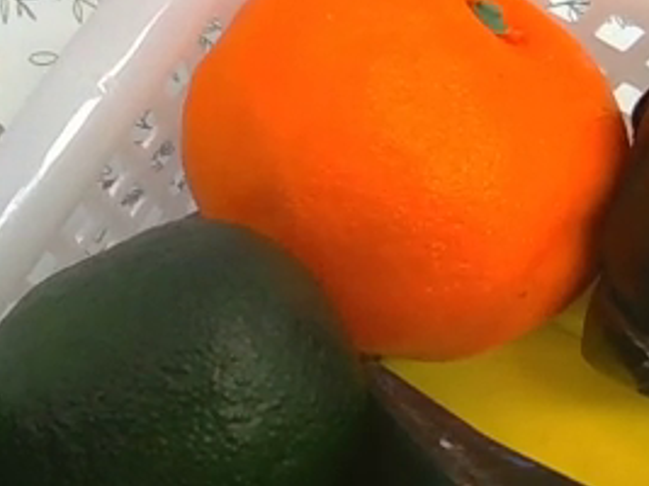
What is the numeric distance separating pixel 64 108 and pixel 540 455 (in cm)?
10.7

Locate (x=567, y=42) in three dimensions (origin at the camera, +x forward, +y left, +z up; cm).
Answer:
(16.4, -3.9, 3.2)

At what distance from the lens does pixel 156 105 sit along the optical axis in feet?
0.531

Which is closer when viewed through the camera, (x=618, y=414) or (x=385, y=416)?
(x=385, y=416)

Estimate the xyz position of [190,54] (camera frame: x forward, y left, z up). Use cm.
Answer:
(16.2, 2.3, 3.2)

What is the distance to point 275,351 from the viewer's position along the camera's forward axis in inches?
4.74

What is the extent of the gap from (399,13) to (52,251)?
67 mm

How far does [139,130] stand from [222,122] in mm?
17

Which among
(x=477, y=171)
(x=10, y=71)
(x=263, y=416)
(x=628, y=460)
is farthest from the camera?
(x=10, y=71)

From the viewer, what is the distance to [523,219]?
0.142 m

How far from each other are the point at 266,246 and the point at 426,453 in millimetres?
36

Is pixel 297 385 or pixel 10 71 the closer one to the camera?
pixel 297 385

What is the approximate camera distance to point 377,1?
14.8 centimetres

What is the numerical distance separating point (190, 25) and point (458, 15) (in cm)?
4.3

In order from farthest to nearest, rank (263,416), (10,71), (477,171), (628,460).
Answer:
(10,71)
(628,460)
(477,171)
(263,416)

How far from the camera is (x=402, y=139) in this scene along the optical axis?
5.53 inches

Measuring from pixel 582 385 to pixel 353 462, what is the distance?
0.230 feet

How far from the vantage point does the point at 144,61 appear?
0.516 feet

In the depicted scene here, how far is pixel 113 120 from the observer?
156 millimetres

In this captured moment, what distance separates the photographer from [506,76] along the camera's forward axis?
14.8 centimetres

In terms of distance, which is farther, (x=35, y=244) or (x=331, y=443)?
(x=35, y=244)

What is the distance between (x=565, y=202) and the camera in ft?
0.476

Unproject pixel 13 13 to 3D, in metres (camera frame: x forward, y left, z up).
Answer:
(0.262, 0.088, 0.066)
